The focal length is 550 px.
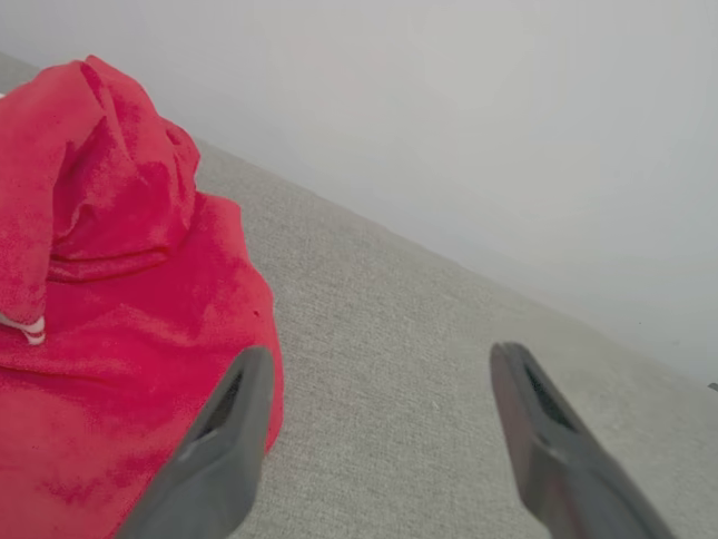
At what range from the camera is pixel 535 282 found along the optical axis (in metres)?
0.578

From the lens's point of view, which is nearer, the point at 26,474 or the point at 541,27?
the point at 26,474

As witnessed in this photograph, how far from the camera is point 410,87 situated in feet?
1.544

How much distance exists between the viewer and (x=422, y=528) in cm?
23.8

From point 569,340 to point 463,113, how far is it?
0.701ft

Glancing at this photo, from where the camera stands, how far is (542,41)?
1.448 feet

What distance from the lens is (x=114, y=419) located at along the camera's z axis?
0.669 ft

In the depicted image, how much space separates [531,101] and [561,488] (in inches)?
17.75

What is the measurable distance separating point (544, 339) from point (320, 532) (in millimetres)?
253

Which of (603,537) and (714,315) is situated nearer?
(603,537)

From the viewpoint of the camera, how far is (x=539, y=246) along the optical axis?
554 millimetres

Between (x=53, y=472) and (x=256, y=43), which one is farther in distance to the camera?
(x=256, y=43)

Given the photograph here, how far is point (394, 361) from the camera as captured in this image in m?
0.310

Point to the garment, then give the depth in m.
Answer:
(41, 304), 0.198 m

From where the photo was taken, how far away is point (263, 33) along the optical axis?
453mm

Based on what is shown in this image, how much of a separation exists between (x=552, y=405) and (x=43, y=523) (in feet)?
0.548

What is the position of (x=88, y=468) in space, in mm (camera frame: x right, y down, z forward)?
(-93, 69, 190)

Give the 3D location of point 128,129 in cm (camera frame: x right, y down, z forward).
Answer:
(-10.5, -6.3, 25.5)
